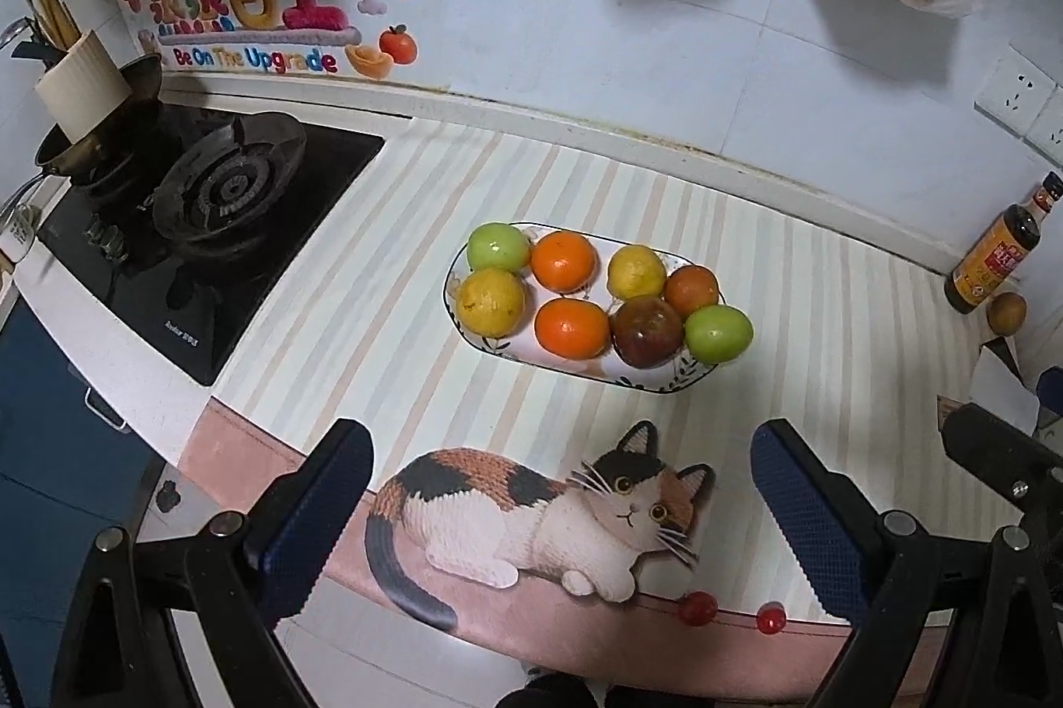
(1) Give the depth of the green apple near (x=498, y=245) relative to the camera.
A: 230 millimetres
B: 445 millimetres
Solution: B
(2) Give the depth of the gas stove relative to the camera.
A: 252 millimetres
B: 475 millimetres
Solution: B
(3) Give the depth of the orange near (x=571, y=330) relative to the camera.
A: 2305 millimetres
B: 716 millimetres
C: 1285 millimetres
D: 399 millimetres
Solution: D
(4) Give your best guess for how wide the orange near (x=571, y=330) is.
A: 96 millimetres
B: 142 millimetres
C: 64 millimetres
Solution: C
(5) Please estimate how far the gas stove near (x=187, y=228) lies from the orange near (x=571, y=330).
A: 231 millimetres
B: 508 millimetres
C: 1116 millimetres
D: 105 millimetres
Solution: B
